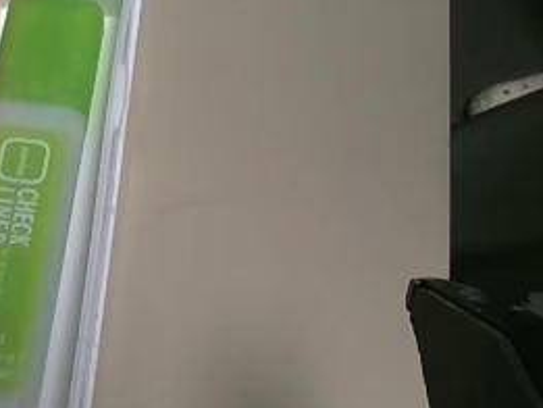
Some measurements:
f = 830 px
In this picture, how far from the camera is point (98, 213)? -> Estimated at 19.7 centimetres.
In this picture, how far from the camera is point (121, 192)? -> Estimated at 20.6 centimetres.
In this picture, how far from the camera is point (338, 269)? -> Estimated at 20.7 centimetres.
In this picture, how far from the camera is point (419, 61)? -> Estimated at 23.8 centimetres.
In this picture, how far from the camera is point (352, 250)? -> Estimated at 21.0 centimetres.
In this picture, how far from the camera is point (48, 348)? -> Estimated at 18.1 centimetres.
